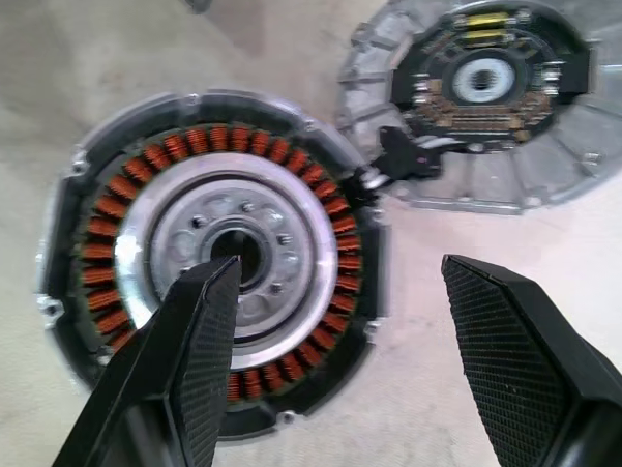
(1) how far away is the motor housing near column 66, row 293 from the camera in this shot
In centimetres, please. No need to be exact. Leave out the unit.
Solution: 10
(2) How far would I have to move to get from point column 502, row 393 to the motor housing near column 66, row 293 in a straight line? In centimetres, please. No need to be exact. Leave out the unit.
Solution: 10
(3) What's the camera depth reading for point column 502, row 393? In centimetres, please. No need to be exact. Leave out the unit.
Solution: 7
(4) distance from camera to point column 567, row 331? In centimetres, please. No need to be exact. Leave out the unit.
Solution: 7
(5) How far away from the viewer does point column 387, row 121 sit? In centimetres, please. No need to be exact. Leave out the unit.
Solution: 13
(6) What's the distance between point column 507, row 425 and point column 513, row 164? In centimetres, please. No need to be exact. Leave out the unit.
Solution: 7
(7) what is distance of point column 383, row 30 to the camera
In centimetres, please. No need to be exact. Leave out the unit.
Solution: 14
